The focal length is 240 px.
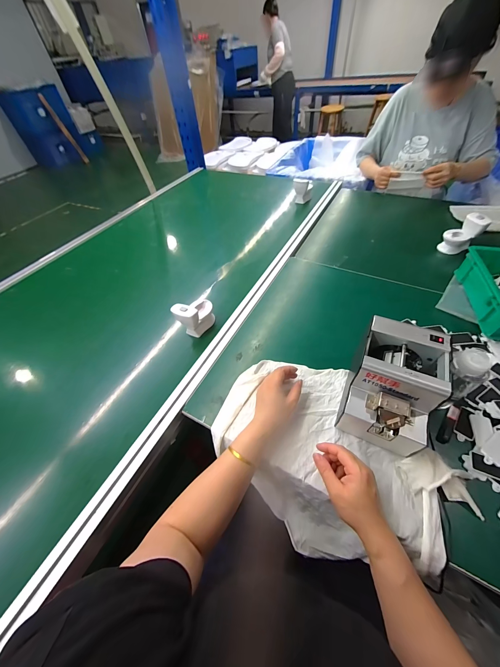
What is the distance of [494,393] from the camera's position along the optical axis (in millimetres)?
472

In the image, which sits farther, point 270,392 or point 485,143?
point 485,143

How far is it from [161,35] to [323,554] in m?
2.28

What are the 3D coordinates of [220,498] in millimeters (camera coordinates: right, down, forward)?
(-45, 250, 363)

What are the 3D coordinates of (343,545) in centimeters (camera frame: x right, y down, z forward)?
(17.1, 38.9, 43.8)

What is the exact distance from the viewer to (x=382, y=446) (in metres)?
0.43

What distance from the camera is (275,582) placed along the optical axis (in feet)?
1.90

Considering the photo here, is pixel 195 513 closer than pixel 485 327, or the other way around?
pixel 195 513

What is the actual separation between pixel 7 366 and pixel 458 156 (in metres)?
1.98

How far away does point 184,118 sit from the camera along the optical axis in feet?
4.92

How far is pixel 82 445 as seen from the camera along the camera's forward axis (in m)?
1.10

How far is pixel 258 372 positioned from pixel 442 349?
1.113 ft

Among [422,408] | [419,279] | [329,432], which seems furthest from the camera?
[419,279]

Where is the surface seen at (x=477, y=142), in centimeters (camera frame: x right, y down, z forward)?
(90.0, -75.5, 94.7)

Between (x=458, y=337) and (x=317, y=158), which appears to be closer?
(x=458, y=337)

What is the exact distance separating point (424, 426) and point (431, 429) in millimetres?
102

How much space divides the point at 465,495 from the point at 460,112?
1307mm

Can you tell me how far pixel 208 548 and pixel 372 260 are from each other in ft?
3.13

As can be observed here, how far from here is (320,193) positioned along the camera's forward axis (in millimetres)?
1070

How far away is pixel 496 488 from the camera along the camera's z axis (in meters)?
0.39

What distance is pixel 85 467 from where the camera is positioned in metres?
1.09

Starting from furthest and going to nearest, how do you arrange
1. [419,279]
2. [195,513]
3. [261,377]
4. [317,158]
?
[317,158] → [419,279] → [261,377] → [195,513]

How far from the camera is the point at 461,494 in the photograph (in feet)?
1.23
